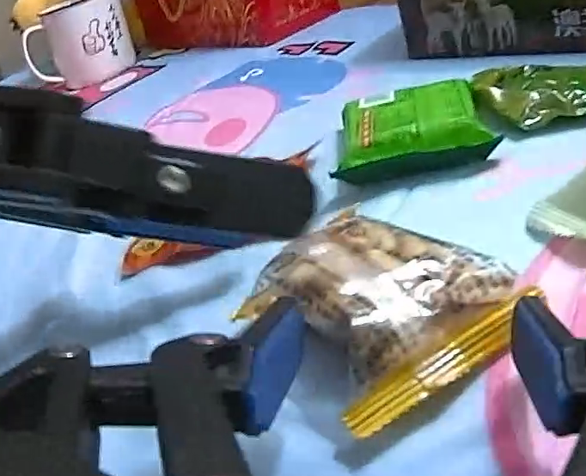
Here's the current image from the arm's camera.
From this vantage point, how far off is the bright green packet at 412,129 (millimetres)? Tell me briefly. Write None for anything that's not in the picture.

255 millimetres, roughly.

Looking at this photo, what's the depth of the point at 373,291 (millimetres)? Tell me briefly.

Estimated at 143 millimetres.

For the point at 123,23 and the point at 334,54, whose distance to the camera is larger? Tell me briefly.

That would be the point at 123,23.

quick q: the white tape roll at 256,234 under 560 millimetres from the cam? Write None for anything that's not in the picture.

None

